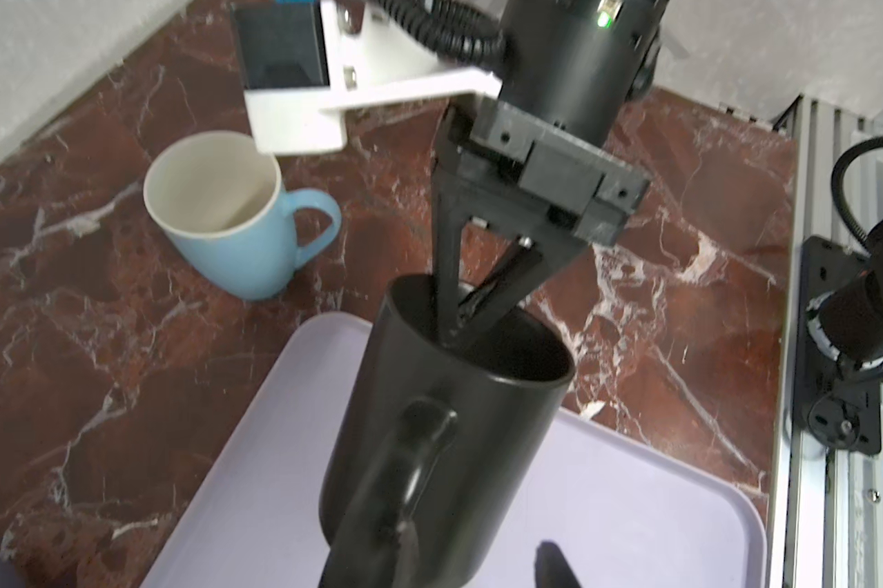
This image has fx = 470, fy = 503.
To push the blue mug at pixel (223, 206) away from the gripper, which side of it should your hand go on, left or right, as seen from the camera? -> Right
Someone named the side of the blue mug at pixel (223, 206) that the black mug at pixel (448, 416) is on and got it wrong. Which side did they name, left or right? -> Left
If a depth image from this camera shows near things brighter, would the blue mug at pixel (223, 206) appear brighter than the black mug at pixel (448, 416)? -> No
